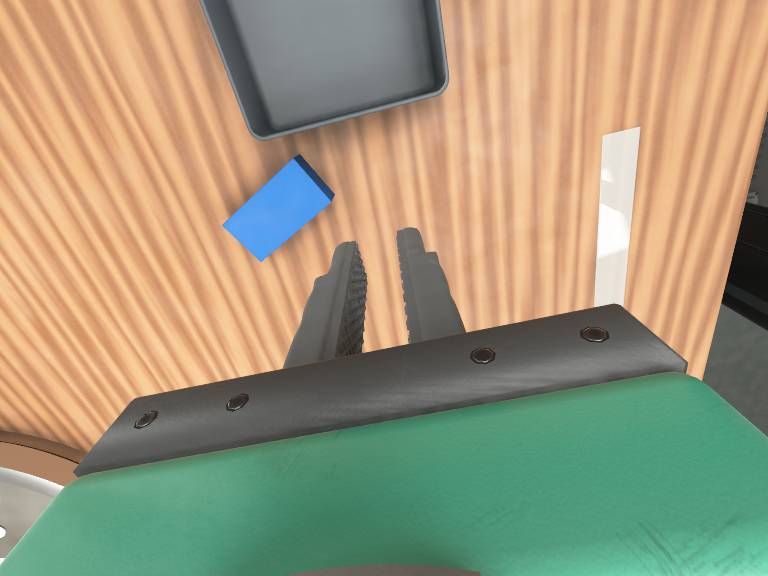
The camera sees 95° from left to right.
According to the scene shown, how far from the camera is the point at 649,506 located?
0.039 m

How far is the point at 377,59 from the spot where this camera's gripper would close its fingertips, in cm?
17.4

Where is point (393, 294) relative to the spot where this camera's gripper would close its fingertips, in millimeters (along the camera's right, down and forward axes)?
(11, 23, 177)

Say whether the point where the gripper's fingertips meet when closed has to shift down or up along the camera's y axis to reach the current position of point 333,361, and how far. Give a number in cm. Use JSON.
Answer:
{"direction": "down", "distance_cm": 3.3}

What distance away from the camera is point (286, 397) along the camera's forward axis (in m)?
0.071

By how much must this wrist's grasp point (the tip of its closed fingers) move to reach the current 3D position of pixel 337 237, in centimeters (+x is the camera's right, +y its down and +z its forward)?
(-4.2, -3.1, 14.8)

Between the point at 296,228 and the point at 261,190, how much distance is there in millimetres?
40

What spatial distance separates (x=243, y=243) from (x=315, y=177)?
85 millimetres

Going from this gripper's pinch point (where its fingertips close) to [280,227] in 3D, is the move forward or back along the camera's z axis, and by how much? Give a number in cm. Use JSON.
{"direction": "forward", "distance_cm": 11.6}

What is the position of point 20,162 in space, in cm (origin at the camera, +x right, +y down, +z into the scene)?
(-30.7, -10.6, 30.0)

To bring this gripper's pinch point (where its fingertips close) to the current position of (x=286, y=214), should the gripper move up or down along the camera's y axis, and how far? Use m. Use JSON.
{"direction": "up", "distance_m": 0.045}

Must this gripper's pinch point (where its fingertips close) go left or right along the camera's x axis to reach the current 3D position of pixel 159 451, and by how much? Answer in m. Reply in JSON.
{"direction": "left", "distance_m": 0.040}

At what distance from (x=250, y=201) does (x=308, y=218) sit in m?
0.048

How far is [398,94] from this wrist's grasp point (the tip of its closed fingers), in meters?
0.162

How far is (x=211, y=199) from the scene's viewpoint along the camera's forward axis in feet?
1.035

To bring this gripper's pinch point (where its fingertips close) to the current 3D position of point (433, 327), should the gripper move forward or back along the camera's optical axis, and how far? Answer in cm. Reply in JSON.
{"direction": "back", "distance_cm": 8.8}

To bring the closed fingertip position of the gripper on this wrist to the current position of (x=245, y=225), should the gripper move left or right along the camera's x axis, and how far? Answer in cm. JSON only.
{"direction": "left", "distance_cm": 11.6}

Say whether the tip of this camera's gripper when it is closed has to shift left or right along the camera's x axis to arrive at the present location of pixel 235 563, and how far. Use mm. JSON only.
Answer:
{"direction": "left", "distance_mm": 17}

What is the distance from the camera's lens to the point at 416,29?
10.10 inches

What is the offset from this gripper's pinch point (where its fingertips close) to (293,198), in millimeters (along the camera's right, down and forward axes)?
(-73, -57, 105)
